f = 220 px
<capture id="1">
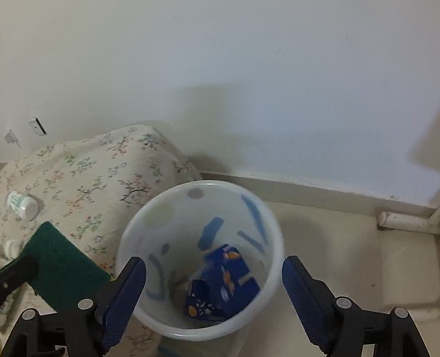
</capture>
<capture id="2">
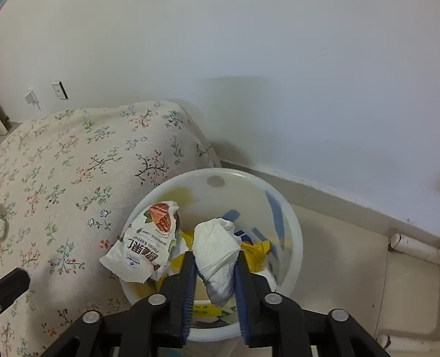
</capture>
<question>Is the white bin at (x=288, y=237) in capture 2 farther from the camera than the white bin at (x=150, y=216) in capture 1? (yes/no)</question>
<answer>No</answer>
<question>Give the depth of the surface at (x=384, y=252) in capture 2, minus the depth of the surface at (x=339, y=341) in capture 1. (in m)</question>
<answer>0.396 meters</answer>
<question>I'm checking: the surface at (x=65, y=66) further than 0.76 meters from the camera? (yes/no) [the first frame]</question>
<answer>No</answer>
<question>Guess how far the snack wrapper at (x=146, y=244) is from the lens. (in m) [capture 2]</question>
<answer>About 0.193 meters</answer>
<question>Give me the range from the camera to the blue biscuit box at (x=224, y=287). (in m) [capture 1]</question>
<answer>About 0.281 meters</answer>
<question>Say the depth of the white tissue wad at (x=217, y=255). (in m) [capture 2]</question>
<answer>About 0.108 meters</answer>
